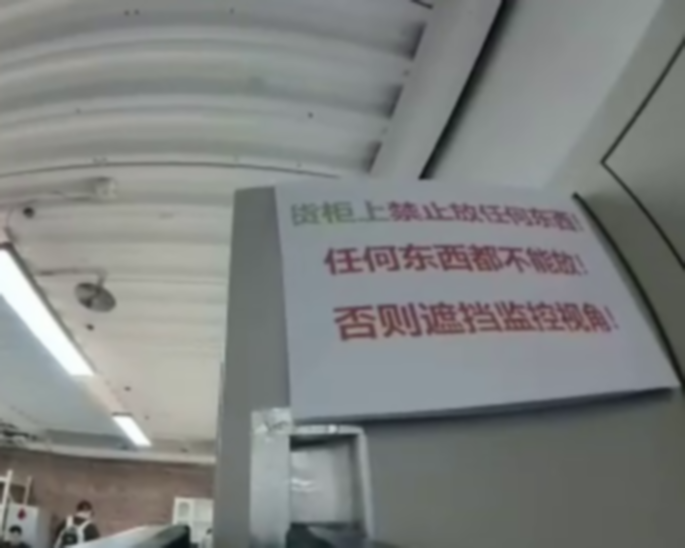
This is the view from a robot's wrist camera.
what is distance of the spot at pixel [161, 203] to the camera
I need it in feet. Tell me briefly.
The depth of the spot at pixel [161, 203] is 4.3 feet.
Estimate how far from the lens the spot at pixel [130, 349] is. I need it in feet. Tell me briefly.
The depth of the spot at pixel [130, 349] is 6.7 feet.
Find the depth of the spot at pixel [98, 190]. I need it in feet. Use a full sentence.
In this image, the depth of the spot at pixel [98, 190] is roughly 3.8 feet.
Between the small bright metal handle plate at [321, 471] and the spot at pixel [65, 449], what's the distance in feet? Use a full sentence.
A straight line from the small bright metal handle plate at [321, 471] to the spot at pixel [65, 449] would be 18.1 feet long.
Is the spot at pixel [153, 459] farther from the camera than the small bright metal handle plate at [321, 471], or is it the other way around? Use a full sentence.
Of the spot at pixel [153, 459] and the small bright metal handle plate at [321, 471], the one sitting further away is the spot at pixel [153, 459].
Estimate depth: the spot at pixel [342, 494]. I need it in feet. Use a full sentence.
The distance from the camera to the spot at pixel [342, 494] is 0.3 feet.
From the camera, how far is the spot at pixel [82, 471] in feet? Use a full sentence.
The scene depth at the spot at pixel [82, 471] is 9.9 feet.
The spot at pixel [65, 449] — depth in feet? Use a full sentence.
The spot at pixel [65, 449] lies at roughly 9.7 feet from the camera.
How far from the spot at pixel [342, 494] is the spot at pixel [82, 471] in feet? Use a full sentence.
The distance separating the spot at pixel [82, 471] and the spot at pixel [342, 494] is roughly 18.5 feet.
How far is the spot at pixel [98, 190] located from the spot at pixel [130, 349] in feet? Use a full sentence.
The Euclidean distance from the spot at pixel [98, 190] to the spot at pixel [130, 349] measures 4.8 feet.
